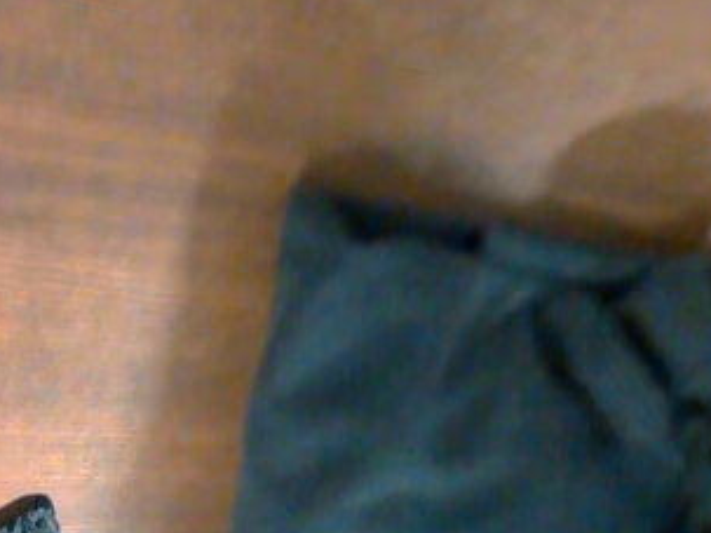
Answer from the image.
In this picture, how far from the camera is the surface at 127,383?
23.2 cm

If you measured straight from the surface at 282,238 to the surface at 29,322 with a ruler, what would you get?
7.3 cm

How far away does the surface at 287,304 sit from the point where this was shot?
24.1 cm

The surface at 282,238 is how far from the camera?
23.7 cm

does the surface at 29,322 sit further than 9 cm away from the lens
yes

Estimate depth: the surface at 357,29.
23.0 cm

